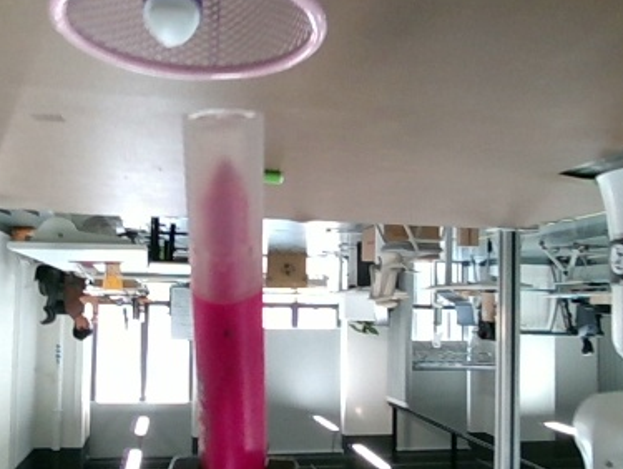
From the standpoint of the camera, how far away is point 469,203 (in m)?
1.12

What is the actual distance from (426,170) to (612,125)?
254mm

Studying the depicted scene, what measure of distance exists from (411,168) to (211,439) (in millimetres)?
736

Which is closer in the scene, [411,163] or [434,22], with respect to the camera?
[434,22]

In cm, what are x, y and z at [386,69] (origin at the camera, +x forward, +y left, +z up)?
(50.1, -5.7, 12.6)

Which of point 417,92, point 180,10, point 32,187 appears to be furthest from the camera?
point 32,187

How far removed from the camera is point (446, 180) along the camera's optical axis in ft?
3.03

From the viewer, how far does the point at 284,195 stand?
1.04 m

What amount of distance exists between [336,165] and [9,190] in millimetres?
521

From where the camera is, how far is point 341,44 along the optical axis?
1.485 ft

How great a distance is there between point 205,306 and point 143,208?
1079mm

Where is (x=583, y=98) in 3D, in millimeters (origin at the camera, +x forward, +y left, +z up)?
(575, -237, 117)

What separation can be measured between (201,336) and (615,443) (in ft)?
2.58

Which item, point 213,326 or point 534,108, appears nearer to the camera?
point 213,326

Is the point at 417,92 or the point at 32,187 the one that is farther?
the point at 32,187

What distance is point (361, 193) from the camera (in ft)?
3.37

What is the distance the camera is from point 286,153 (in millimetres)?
769

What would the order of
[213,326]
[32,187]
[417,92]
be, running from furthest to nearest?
[32,187] > [417,92] > [213,326]

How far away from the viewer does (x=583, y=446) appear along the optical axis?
32.46 inches

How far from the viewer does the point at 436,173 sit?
884 millimetres

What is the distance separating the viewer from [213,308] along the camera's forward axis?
12.9 cm

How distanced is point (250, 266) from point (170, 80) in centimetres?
42.4

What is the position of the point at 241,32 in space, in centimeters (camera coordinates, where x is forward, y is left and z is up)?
(27.8, 3.0, 8.6)
